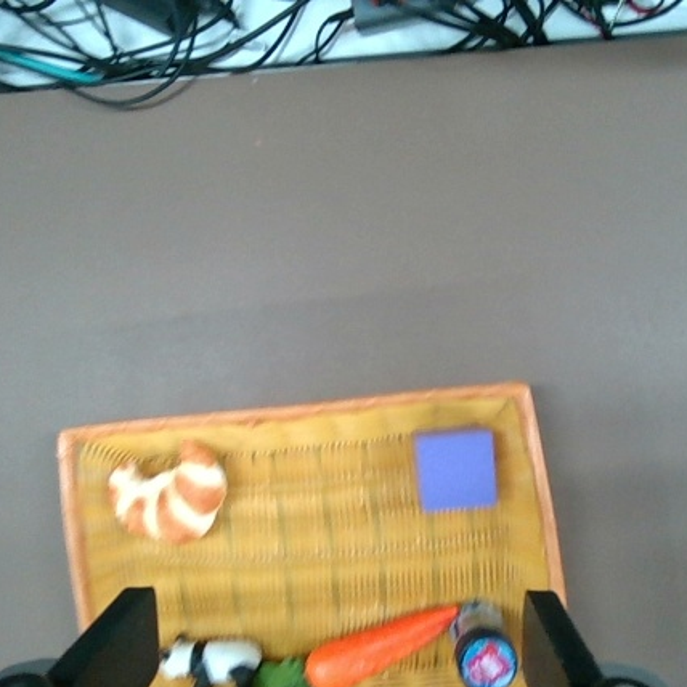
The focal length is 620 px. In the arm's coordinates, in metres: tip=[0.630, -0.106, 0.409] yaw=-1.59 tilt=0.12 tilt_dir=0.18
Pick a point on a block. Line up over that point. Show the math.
Block: pixel (455, 458)
Where the gripper would land: (380, 475)
Error right in the picture ≈ 0.062 m
Error up in the picture ≈ 0.019 m
Picture right, in the arm's axes = (cos(yaw), sin(yaw)) = (cos(-1.59), sin(-1.59)) = (-0.019, -1.000)
Picture up, in the arm's axes = (-sin(yaw), cos(yaw)) = (1.000, -0.019)
Move = error right * picture right + error up * picture up = 0.062 * (-0.019, -1.000) + 0.019 * (1.000, -0.019) = (0.018, -0.062) m
Target = tip + move = (0.630, -0.106) + (0.018, -0.062) = (0.648, -0.168) m
Length of the move = sqrt(0.018^2 + (-0.062)^2) = 0.065 m
Already lined up (within 0.02 m)? 0.065 >= 0.02, so no
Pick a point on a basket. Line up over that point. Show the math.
Basket: pixel (321, 549)
Where the gripper would land: (380, 475)
Error right in the picture ≈ -0.056 m
Error up in the picture ≈ -0.067 m
Picture right, in the arm's axes = (cos(yaw), sin(yaw)) = (cos(-1.59), sin(-1.59)) = (-0.019, -1.000)
Picture up, in the arm's axes = (-sin(yaw), cos(yaw)) = (1.000, -0.019)
Move = error right * picture right + error up * picture up = -0.056 * (-0.019, -1.000) + (-0.067) * (1.000, -0.019) = (-0.066, 0.057) m
Target = tip + move = (0.630, -0.106) + (-0.066, 0.057) = (0.564, -0.049) m
Length of the move = sqrt((-0.066)^2 + 0.057^2) = 0.087 m
Already lined up (within 0.02 m)? 0.087 >= 0.02, so no
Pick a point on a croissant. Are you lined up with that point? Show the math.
Croissant: pixel (169, 506)
Where the gripper would land: (380, 475)
Error right in the picture ≈ -0.179 m
Error up in the picture ≈ -0.019 m
Picture right, in the arm's axes = (cos(yaw), sin(yaw)) = (cos(-1.59), sin(-1.59)) = (-0.019, -1.000)
Picture up, in the arm's axes = (-sin(yaw), cos(yaw)) = (1.000, -0.019)
Move = error right * picture right + error up * picture up = -0.179 * (-0.019, -1.000) + (-0.019) * (1.000, -0.019) = (-0.016, 0.179) m
Target = tip + move = (0.630, -0.106) + (-0.016, 0.179) = (0.614, 0.073) m
Length of the move = sqrt((-0.016)^2 + 0.179^2) = 0.180 m
Lined up (within 0.02 m)? 0.180 >= 0.02, so no
